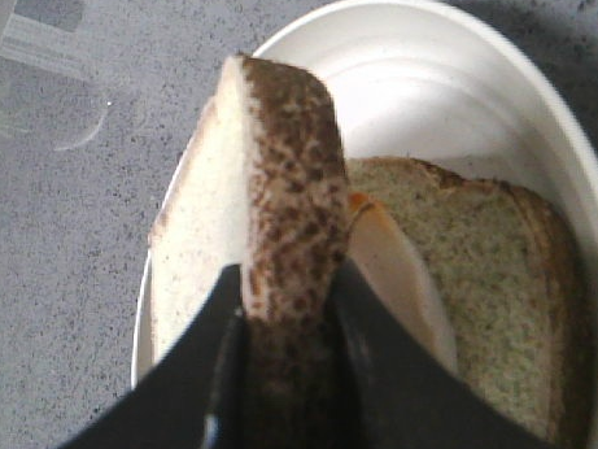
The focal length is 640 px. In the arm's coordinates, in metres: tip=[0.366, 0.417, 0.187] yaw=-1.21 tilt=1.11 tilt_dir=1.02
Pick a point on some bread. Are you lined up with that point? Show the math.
Bread: pixel (494, 243)
Going straight down, the gripper lands at: (463, 330)
Gap right in the image ~ 0.011 m
Gap up in the image ~ 0.018 m
Image right, in the arm's axes = (cos(yaw), sin(yaw)) = (cos(-1.21), sin(-1.21)) = (0.353, -0.936)
Image up, in the arm's axes = (-sin(yaw), cos(yaw)) = (0.936, 0.353)
Move = gap right * image right + gap up * image up = 0.011 * (0.353, -0.936) + 0.018 * (0.936, 0.353) = (0.021, -0.004) m
Goal = tip + move = (0.366, 0.417) + (0.021, -0.004) = (0.387, 0.413) m
Distance to move = sqrt(0.021**2 + (-0.004)**2) = 0.021 m
Lined up (within 0.02 m)? 0.021 >= 0.02, so no
